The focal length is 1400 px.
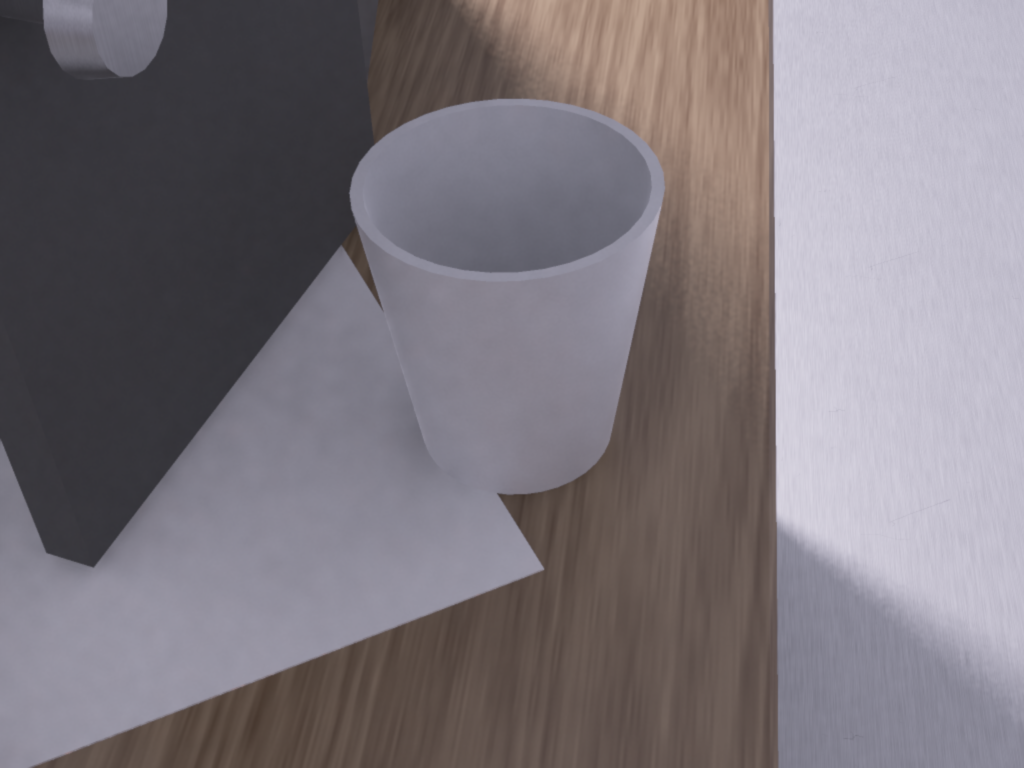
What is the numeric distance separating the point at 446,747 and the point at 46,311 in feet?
0.424

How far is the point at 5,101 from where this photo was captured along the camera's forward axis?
276mm

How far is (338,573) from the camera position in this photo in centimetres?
34.5

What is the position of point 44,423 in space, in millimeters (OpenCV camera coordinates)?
(-104, 9, 313)

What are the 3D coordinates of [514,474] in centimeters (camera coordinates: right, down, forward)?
(0.1, 2.3, 35.6)

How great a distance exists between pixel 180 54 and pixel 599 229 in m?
0.111

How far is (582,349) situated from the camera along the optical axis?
0.325 meters

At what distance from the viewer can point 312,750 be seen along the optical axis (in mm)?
309

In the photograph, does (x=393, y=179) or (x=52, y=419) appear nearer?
(x=52, y=419)

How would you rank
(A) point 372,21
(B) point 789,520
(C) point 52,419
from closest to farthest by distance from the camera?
1. (C) point 52,419
2. (A) point 372,21
3. (B) point 789,520

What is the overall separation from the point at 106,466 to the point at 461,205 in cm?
11.1

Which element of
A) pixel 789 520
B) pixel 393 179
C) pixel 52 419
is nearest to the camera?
pixel 52 419

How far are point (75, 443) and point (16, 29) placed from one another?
0.098 metres

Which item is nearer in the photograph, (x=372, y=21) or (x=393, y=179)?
(x=393, y=179)

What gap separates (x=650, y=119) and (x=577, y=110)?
0.148 metres

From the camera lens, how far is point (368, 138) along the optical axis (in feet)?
1.440

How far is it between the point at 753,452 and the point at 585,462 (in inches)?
1.80

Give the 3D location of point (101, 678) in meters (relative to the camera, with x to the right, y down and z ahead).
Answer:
(-0.095, 0.068, 0.325)

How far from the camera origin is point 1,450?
381mm

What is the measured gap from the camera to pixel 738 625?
0.330 meters

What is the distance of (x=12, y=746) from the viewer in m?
0.312

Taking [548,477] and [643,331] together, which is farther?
[643,331]

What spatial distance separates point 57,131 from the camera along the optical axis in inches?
11.56
